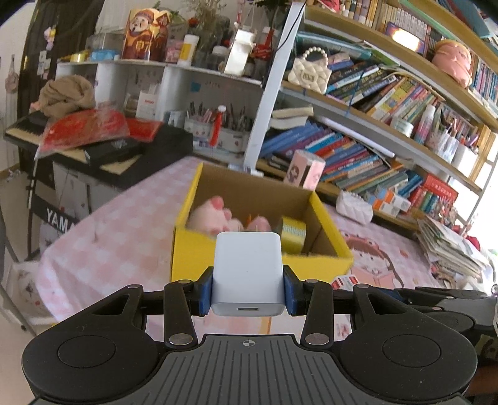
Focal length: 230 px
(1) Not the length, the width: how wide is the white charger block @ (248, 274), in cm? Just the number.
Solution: 3.8
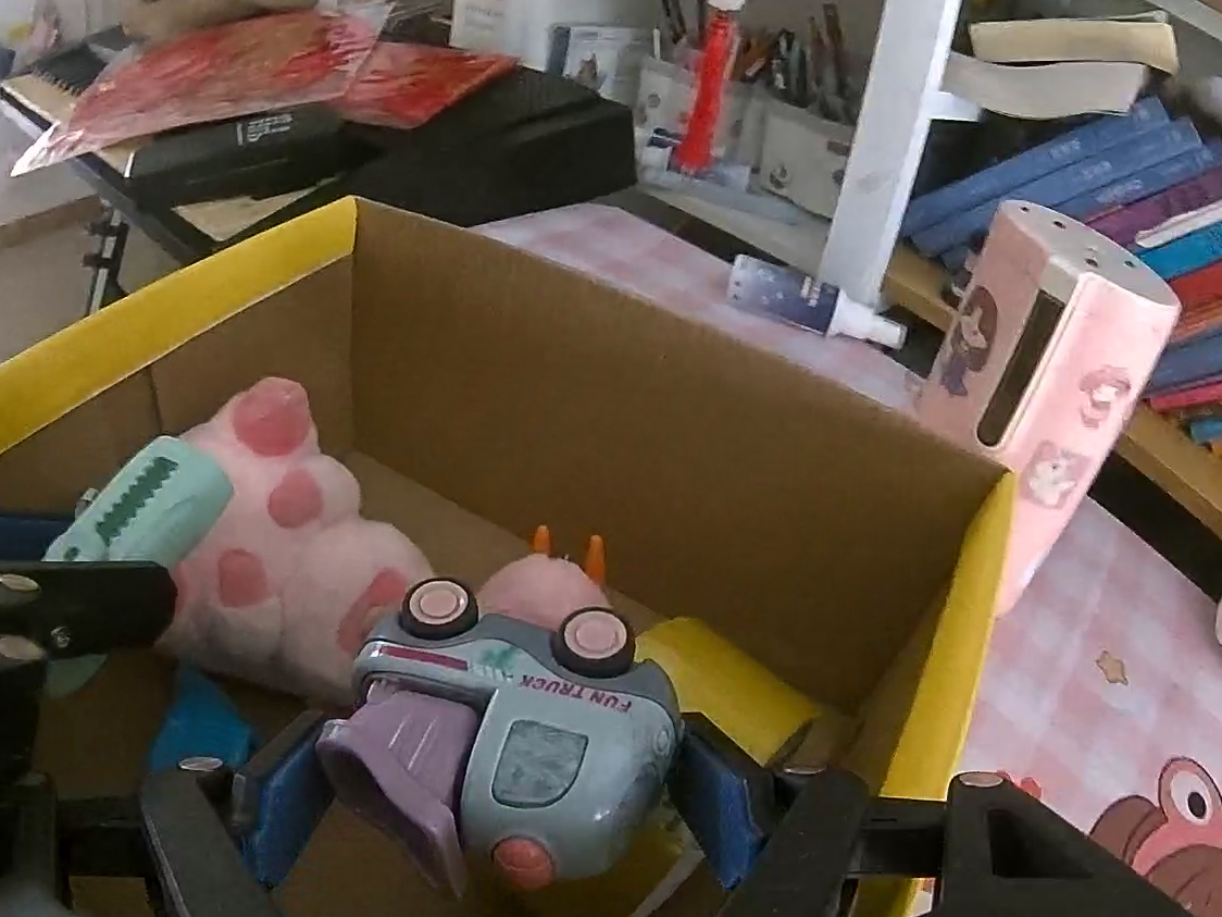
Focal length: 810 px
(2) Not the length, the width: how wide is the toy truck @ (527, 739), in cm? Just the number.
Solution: 5.1
